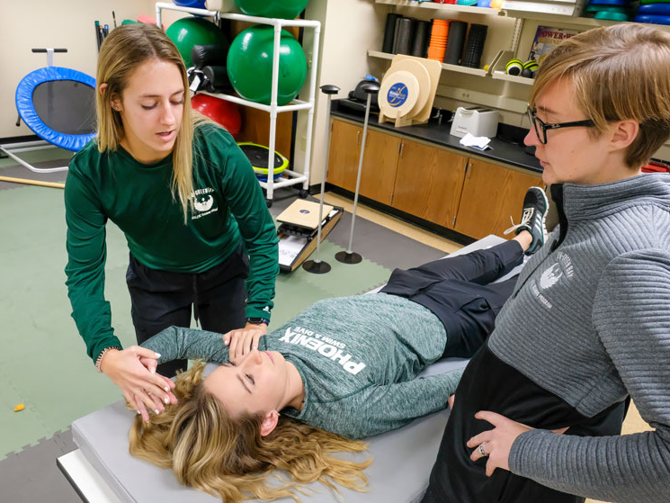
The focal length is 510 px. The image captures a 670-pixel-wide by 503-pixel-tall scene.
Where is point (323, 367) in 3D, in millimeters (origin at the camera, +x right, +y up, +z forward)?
(-33, -327, 1424)

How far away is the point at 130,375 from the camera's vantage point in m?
1.20

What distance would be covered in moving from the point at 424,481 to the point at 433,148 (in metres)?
3.01

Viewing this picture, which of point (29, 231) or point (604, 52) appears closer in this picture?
point (604, 52)

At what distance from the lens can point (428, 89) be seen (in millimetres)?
4046

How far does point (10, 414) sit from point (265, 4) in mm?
3152

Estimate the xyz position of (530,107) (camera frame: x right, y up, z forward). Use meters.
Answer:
(0.33, 0.24, 0.86)

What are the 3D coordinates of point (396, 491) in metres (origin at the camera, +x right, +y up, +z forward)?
(0.15, -0.60, 1.27)

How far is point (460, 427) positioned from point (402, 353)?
0.54 meters

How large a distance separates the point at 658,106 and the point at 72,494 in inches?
78.9

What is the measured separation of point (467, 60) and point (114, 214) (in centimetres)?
350

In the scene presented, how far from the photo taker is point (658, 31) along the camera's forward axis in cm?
74

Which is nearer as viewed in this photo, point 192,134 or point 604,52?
point 604,52

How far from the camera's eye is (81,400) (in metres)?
2.12

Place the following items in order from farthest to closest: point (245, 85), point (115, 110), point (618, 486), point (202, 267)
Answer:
point (245, 85) → point (202, 267) → point (115, 110) → point (618, 486)

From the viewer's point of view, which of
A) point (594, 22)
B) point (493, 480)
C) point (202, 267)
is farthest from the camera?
point (594, 22)

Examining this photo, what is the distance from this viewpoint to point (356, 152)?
446 centimetres

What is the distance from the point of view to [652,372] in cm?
67

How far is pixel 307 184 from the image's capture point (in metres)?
4.68

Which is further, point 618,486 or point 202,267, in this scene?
point 202,267

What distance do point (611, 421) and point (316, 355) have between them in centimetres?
77

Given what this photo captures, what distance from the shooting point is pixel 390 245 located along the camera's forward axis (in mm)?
3905

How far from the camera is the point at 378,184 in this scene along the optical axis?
14.5 ft
